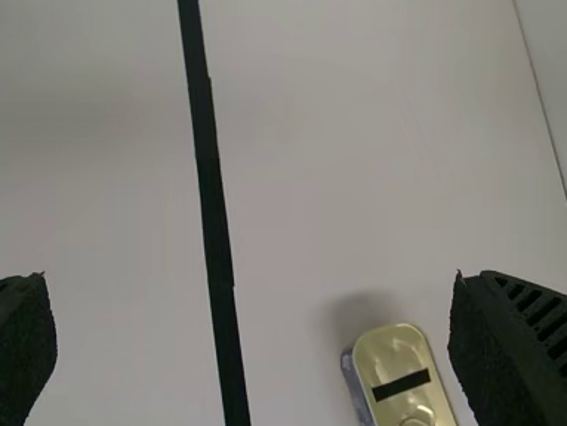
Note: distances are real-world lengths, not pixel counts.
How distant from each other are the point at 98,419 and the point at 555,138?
449mm

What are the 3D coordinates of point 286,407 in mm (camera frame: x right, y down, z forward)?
(2, 142, 416)

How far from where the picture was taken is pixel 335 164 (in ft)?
1.595

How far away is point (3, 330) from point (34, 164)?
385 mm

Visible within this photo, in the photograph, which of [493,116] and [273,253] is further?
[493,116]

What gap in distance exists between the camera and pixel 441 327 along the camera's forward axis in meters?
0.454

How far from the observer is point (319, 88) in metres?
0.508

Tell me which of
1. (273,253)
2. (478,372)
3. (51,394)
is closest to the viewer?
(478,372)

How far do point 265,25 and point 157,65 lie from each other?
102mm

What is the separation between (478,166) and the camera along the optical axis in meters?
0.508

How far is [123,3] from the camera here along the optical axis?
0.505 meters

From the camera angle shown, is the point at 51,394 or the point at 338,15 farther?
the point at 338,15

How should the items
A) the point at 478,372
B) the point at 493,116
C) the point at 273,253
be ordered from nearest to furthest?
the point at 478,372 → the point at 273,253 → the point at 493,116

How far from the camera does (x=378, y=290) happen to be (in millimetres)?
456

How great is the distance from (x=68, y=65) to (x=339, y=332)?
303mm

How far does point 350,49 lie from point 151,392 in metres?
0.335

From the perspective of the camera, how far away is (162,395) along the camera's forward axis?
40.6 centimetres

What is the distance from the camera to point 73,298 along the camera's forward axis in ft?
1.374

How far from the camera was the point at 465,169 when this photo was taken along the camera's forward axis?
505mm

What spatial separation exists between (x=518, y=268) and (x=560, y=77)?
17.7 centimetres

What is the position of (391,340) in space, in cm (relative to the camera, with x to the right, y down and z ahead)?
(7.5, 8.9, 39.7)

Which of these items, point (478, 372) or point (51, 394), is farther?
point (51, 394)

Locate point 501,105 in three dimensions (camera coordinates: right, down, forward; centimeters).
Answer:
(19.8, -9.7, 53.3)
